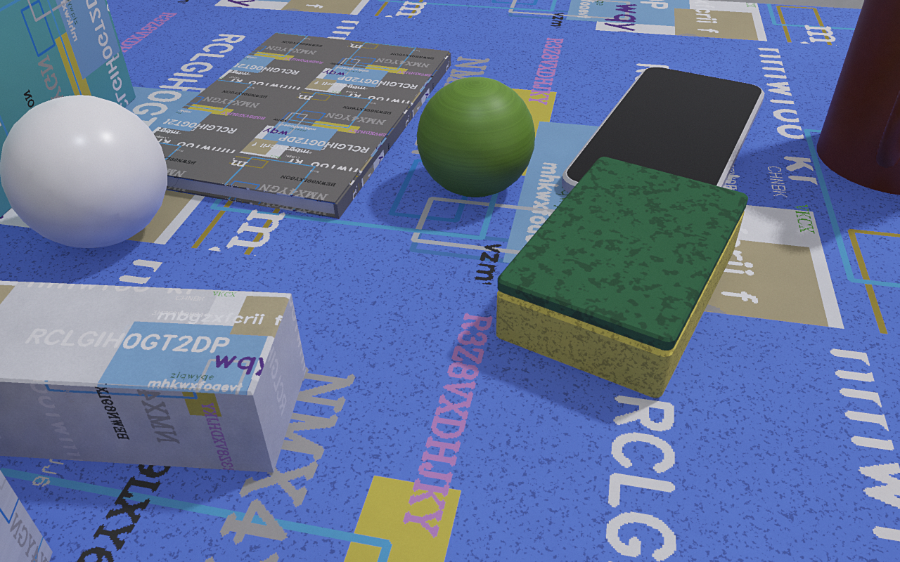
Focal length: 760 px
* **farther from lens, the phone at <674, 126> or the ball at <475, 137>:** phone
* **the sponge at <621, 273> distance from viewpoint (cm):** 28.1
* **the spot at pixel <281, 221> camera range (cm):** 36.4
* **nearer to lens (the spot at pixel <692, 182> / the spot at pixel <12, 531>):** spot at pixel <12, 531>
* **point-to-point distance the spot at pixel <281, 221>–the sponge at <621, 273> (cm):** 16.8
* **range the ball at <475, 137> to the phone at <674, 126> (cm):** 13.5
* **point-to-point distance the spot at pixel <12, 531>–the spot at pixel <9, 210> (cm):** 22.0
